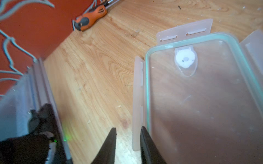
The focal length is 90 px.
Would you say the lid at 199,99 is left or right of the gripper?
right
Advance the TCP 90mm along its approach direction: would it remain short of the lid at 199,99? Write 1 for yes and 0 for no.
0
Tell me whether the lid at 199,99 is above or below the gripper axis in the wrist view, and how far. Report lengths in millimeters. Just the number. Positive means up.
3
